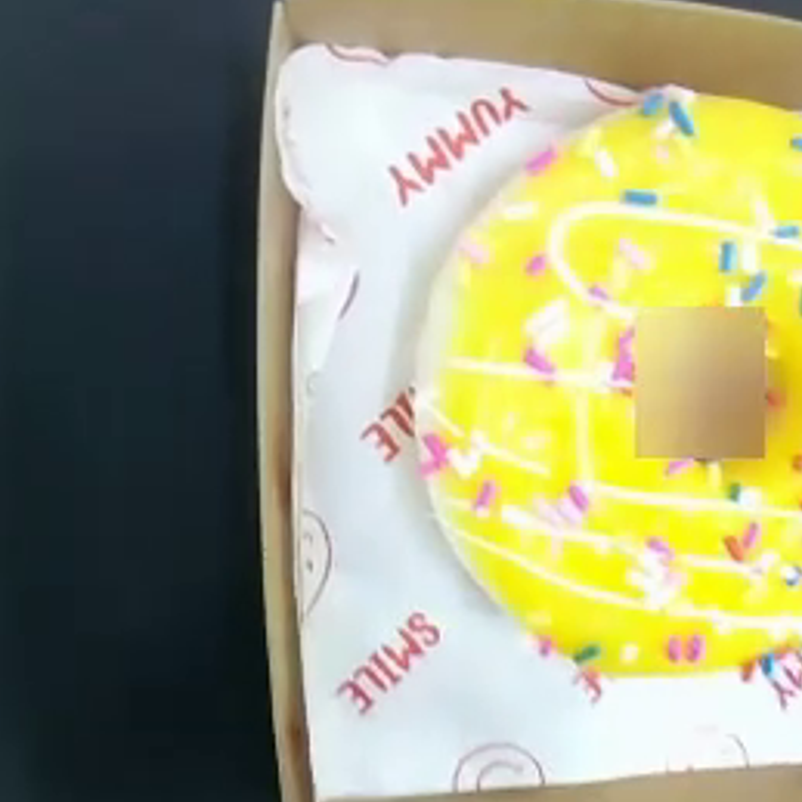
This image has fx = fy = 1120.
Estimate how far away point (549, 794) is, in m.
0.210
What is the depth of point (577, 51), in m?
0.164
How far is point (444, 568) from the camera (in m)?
0.197
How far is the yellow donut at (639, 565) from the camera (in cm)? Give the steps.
Actual size ≈ 9.1 cm
Edges: (693, 97), (693, 670)
Apparent size = 670 − 97 = 573 px
Distance = focal length × actual size ÷ apparent size = 1120 × 9.1 ÷ 573 = 17.8 cm
